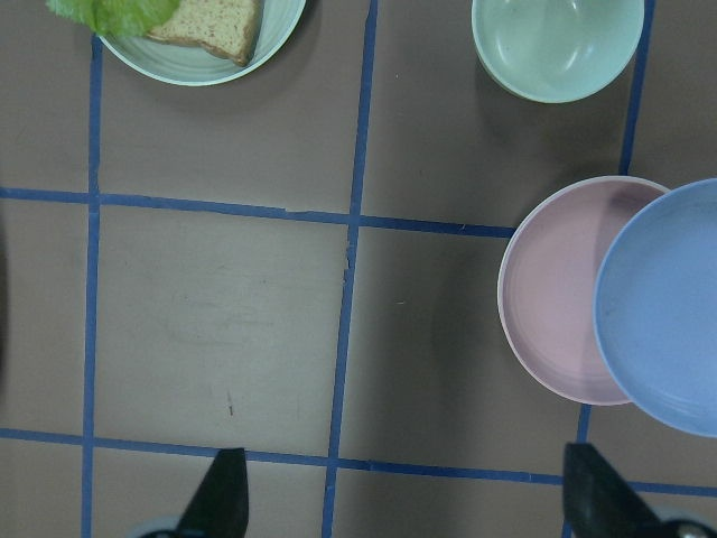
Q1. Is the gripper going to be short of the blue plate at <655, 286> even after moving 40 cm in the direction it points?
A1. no

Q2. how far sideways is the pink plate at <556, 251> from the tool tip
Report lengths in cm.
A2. About 16.6 cm right, I think.

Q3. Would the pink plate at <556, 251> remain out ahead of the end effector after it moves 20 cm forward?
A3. yes

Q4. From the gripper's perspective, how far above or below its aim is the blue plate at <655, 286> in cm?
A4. I'd say 1.2 cm up.

